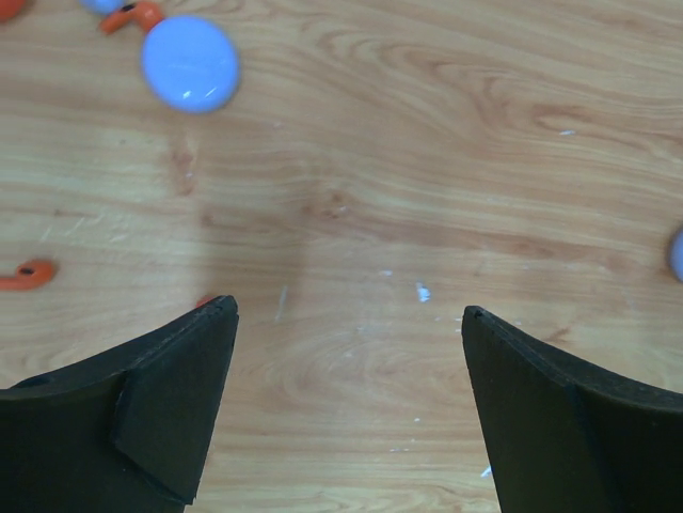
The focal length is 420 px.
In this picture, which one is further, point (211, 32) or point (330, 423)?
point (330, 423)

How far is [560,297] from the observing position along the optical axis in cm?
30.8

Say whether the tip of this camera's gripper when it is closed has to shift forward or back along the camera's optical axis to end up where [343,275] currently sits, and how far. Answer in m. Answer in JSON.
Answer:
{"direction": "forward", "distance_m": 0.114}

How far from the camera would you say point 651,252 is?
0.328 m

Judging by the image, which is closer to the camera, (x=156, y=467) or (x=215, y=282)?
(x=156, y=467)

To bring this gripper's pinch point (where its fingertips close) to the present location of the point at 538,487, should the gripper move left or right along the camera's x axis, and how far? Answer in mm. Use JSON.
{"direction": "right", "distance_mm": 41}

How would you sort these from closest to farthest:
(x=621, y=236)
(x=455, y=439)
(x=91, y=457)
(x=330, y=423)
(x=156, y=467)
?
1. (x=91, y=457)
2. (x=156, y=467)
3. (x=330, y=423)
4. (x=455, y=439)
5. (x=621, y=236)

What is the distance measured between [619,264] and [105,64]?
372 mm

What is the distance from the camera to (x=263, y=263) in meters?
0.250

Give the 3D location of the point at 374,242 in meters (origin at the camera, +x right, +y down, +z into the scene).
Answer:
(0.017, -0.012, 0.268)

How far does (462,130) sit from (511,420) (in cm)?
22.1

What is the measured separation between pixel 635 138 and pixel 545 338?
0.555 feet

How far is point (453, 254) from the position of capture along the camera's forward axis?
283mm

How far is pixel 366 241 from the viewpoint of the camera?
26.6 cm

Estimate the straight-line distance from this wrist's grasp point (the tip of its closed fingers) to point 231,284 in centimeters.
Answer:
11.9

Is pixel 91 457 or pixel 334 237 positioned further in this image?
pixel 334 237

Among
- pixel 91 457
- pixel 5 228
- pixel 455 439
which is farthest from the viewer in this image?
pixel 455 439

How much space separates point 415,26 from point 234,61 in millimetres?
121

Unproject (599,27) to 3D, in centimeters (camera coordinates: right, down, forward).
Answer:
(18.5, -17.1, 30.2)

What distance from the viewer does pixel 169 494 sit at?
0.324ft

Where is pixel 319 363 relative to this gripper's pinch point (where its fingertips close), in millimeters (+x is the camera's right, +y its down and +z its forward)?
(-17, 47, 114)

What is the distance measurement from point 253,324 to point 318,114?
13.3 cm

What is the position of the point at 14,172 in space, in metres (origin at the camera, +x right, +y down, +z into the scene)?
(-0.174, -0.046, 0.215)

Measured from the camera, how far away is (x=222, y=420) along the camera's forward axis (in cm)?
25.0

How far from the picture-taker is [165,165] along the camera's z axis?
0.765 ft

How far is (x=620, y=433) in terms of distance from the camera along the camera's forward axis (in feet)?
0.200

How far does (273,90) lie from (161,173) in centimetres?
8.1
